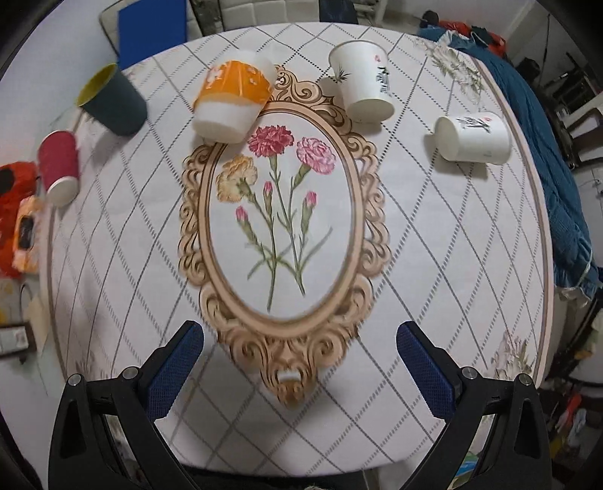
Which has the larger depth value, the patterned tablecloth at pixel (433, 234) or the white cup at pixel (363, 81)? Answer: The patterned tablecloth is further away.
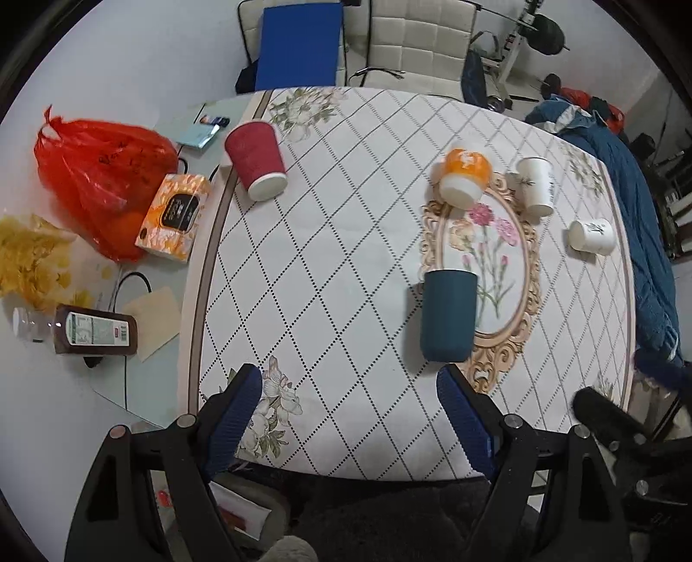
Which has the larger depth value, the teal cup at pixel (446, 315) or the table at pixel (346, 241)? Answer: The table is further away.
